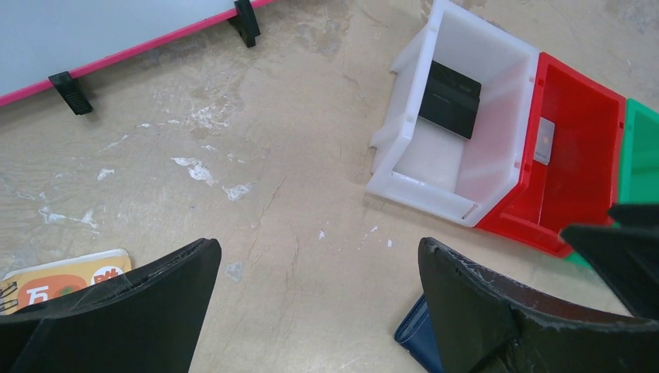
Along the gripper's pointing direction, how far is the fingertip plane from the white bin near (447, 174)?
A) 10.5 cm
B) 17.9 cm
B)
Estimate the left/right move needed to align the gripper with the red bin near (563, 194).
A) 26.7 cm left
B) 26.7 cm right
B)
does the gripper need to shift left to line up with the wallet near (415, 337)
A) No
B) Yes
A)
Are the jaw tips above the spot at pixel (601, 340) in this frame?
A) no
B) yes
B)
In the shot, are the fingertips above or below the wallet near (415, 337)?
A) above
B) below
A)
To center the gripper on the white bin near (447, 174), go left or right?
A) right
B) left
A)
